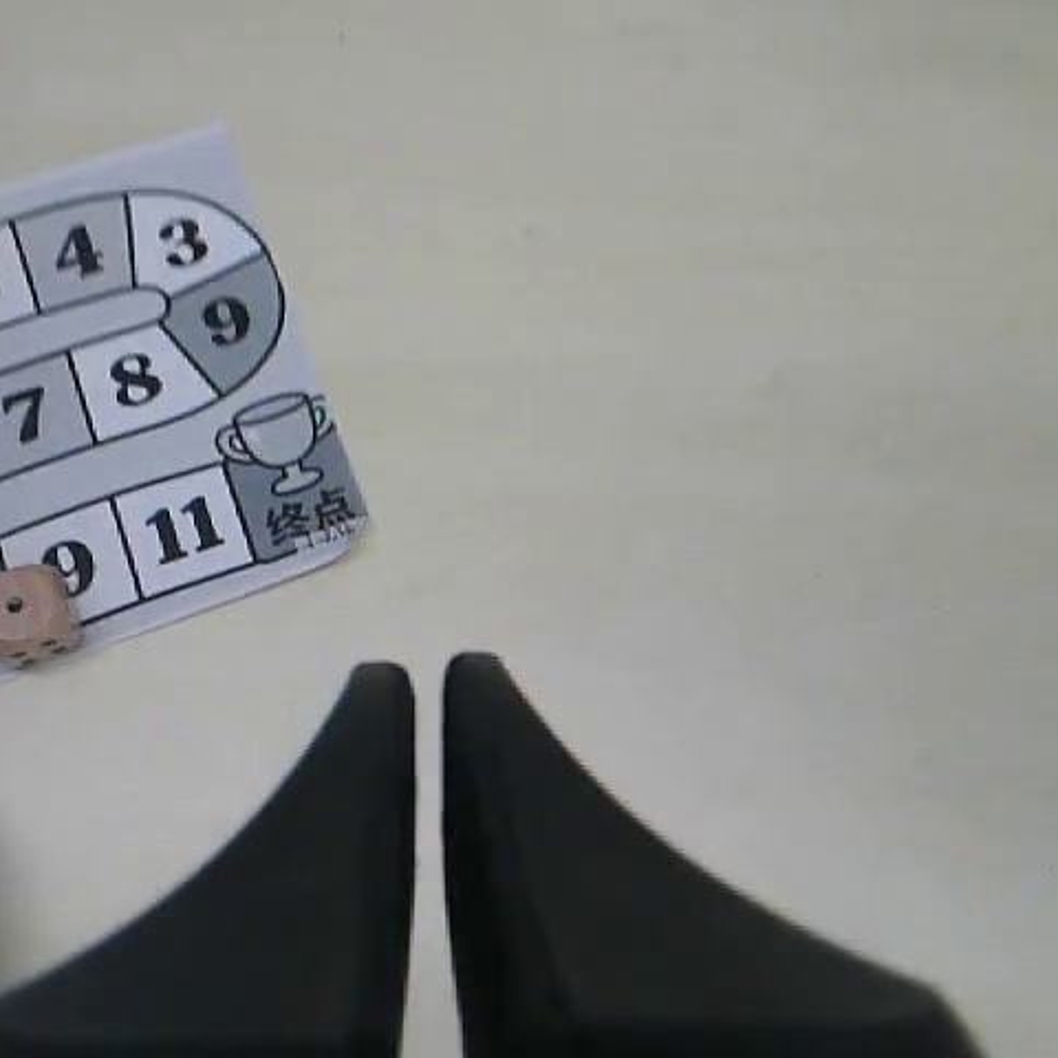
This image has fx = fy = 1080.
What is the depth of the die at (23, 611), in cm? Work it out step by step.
Actual size ≈ 3.5 cm
Endpoints: (9, 572), (42, 661)
Apparent size = √((42 - 9)² + (661 - 572)²) = 95 px
Depth = focal length · actual size / apparent size = 1080 · 3.5 / 95 = 39.8 cm
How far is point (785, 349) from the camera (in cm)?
46.4
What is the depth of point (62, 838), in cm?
39.2
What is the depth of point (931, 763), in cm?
40.5
